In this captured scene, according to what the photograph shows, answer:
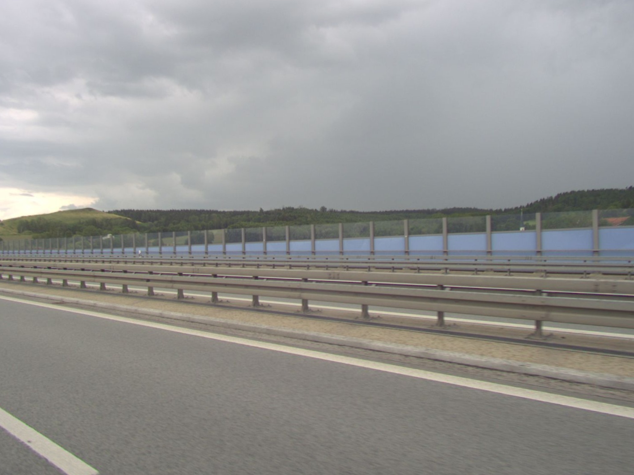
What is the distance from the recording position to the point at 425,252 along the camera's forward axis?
2294cm

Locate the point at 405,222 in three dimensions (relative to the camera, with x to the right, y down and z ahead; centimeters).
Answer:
(449, -75, 2340)

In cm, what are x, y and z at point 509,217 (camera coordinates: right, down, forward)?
(851, -85, 2075)

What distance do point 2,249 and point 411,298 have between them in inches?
2705

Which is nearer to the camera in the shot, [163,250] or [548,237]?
[548,237]

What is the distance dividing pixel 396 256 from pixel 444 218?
2.92m

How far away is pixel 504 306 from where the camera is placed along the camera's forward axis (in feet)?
20.5

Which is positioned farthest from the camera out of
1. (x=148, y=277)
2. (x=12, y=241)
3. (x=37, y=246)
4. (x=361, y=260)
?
(x=12, y=241)

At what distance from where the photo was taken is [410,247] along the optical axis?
76.6ft

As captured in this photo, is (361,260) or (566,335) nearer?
(566,335)

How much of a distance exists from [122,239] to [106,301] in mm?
31278

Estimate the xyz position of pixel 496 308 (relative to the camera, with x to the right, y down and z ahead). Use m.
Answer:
(2.43, 0.94, 6.31)

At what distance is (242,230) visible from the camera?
30.5 m

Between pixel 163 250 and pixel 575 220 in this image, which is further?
pixel 163 250

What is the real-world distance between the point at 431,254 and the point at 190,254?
19.2m

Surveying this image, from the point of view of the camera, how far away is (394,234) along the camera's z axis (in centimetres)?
2389

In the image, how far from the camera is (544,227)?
65.1 feet

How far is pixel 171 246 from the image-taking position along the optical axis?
3547 centimetres

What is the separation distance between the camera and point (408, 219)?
23569mm

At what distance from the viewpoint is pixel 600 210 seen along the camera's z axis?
61.7 feet

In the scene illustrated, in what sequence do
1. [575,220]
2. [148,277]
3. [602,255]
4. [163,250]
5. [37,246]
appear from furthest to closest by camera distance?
1. [37,246]
2. [163,250]
3. [575,220]
4. [602,255]
5. [148,277]

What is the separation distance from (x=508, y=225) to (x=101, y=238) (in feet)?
121

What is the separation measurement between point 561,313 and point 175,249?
107ft
